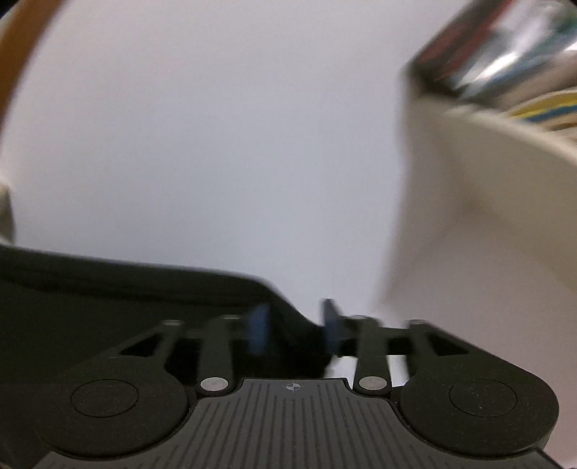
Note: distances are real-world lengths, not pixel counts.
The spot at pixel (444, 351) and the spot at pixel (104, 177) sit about 0.352 metres from each other.
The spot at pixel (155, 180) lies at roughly 0.289 metres from the camera.
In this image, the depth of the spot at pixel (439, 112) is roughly 0.301 metres.
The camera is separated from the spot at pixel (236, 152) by 0.310 metres.
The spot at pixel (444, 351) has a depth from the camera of 0.072 metres.
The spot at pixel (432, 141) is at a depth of 0.380 metres.
